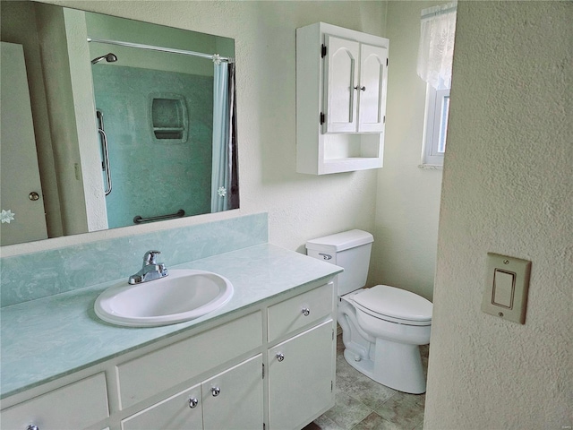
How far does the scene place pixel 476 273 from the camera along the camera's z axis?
2.11ft

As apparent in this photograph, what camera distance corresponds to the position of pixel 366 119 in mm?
2205

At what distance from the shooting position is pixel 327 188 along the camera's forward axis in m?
2.36

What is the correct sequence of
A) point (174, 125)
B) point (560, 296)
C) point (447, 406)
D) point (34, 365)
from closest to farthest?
point (560, 296), point (447, 406), point (34, 365), point (174, 125)

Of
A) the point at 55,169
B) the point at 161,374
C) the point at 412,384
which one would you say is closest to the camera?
the point at 161,374

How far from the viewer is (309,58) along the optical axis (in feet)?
6.45

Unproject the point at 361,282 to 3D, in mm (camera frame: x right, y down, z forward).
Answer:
(476, 430, 2422)

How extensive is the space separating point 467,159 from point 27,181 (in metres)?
1.41

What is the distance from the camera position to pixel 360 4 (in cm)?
228

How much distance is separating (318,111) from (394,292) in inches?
45.6

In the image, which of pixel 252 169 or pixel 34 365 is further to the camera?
pixel 252 169

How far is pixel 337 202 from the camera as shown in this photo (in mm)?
2439

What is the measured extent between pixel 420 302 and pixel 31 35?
2151mm

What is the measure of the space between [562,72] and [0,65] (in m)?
1.52

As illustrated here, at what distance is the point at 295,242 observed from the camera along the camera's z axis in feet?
7.34

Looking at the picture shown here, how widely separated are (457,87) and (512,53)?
0.28ft

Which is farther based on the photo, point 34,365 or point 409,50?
point 409,50

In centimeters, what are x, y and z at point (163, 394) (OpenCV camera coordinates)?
(-39, 57, 121)

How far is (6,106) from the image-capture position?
1.26 metres

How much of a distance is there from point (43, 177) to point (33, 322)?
1.67 feet

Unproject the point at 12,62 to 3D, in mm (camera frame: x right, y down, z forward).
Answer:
(-907, -506, 1263)

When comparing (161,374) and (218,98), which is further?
(218,98)

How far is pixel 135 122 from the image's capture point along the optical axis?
5.15 feet
